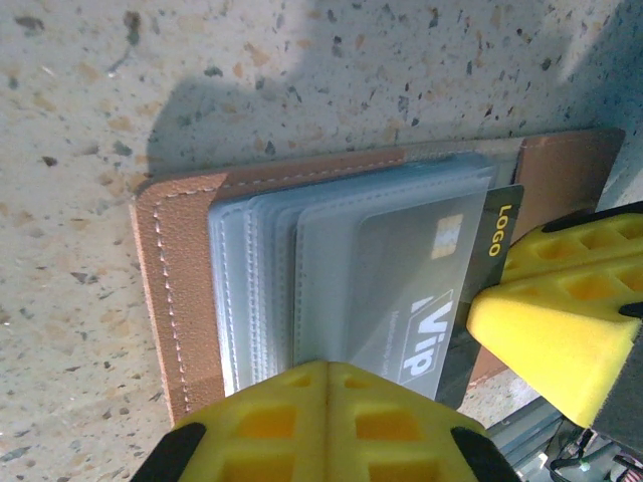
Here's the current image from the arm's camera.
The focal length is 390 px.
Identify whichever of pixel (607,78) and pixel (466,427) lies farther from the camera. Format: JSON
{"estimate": "pixel (607,78)"}

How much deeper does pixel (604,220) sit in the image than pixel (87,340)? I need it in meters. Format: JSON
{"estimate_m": 0.052}

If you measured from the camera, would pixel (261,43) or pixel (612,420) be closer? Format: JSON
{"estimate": "pixel (261,43)"}

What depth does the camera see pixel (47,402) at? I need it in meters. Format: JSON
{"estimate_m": 0.075}

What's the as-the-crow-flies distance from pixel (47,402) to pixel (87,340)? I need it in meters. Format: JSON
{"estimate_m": 0.015}

